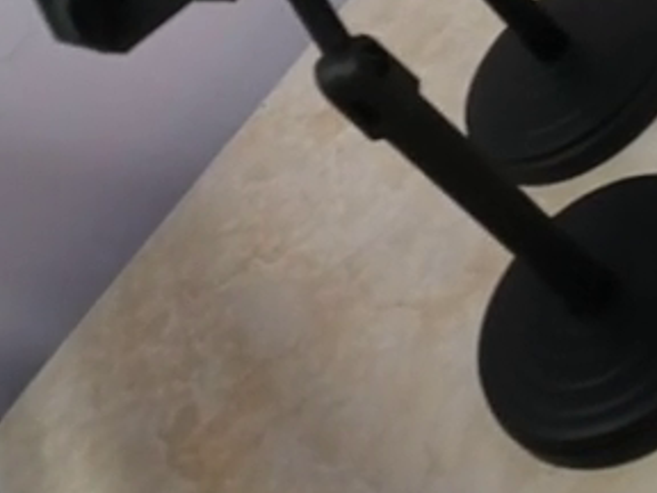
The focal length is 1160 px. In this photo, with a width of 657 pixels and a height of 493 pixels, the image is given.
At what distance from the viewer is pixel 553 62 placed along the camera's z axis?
0.489 m

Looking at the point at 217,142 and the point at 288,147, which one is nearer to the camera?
the point at 288,147

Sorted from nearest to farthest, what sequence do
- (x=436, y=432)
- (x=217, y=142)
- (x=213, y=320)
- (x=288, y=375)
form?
(x=436, y=432)
(x=288, y=375)
(x=213, y=320)
(x=217, y=142)

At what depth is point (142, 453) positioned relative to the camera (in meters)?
0.590

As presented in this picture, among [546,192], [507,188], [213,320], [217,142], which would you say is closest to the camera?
[507,188]

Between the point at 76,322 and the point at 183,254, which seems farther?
the point at 76,322

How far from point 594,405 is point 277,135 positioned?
0.350 m

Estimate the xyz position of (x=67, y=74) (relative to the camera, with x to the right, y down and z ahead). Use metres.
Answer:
(-0.165, -0.109, 0.723)

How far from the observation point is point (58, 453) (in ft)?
2.163

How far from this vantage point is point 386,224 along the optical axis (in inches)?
21.63

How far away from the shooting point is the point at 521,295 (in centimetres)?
42.9

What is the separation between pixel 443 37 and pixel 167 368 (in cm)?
23.0

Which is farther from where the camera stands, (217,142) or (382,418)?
(217,142)

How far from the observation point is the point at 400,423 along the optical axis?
462mm

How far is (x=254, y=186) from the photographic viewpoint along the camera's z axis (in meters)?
0.669

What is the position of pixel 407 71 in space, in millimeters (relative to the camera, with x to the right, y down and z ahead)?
(23, -50, 332)

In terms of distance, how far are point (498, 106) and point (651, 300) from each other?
0.496 feet

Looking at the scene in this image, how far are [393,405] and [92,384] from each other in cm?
26.4

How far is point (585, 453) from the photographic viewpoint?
37.6 centimetres

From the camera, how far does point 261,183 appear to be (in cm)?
66.3

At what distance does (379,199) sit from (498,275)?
0.361ft

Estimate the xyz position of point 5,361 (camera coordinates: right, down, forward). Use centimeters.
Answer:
(-22.2, 7.9, 78.3)

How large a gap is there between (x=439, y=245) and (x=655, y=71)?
12.2cm
